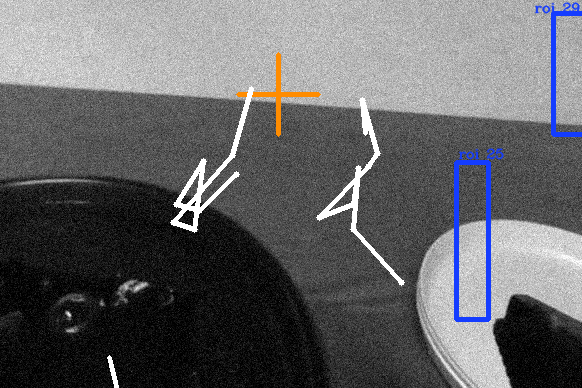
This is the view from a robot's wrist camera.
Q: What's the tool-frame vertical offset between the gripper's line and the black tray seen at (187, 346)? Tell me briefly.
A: 15 centimeters down.
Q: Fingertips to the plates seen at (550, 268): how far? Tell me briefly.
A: Close to 33 centimeters.
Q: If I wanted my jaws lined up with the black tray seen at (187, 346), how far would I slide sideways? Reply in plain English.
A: 4 centimeters left to line up with the black tray seen at (187, 346).
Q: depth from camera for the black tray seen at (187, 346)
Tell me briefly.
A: I'd estimate 29 centimeters.
